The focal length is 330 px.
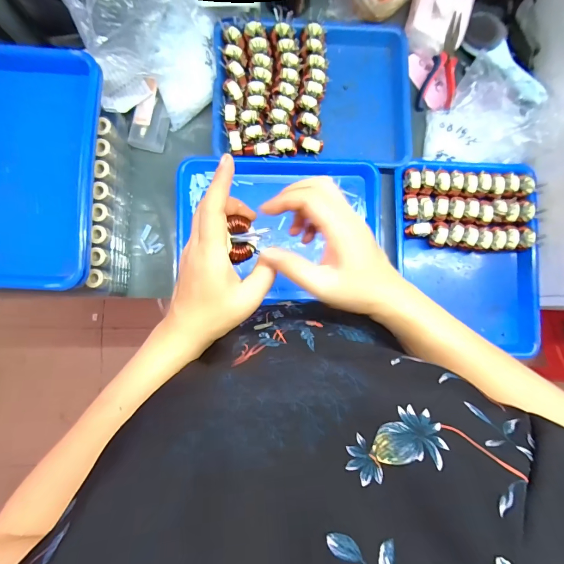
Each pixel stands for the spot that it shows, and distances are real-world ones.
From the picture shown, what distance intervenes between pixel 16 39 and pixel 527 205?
2.737 ft

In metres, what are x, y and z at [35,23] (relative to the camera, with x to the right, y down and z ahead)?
(-0.343, -0.359, 0.459)

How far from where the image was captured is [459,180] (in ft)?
1.783

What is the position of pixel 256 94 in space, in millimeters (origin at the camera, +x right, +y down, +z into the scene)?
(-41, -300, 528)

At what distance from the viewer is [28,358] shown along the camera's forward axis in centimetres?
122.7

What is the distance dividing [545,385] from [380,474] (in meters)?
0.225

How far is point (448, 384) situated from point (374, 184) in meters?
0.416

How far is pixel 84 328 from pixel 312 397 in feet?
4.226

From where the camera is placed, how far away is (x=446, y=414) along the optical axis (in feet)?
0.592

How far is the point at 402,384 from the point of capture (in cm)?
20.2

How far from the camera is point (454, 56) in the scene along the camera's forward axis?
56.3 cm

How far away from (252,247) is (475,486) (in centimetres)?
23.2

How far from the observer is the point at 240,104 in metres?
0.535

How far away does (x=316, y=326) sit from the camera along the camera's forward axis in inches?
12.42

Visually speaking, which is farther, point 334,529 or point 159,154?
point 159,154

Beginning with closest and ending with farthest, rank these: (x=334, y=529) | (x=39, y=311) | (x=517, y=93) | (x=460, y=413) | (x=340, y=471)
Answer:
1. (x=334, y=529)
2. (x=340, y=471)
3. (x=460, y=413)
4. (x=517, y=93)
5. (x=39, y=311)

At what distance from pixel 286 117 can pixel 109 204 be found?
309mm

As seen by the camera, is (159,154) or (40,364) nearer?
(159,154)

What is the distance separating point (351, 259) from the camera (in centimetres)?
26.6

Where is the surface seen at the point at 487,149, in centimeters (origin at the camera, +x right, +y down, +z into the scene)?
(34.1, -22.1, 54.8)

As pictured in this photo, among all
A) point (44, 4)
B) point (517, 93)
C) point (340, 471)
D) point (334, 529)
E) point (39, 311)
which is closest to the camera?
point (334, 529)

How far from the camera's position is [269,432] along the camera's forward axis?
17.7cm

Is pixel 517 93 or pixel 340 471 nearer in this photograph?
pixel 340 471
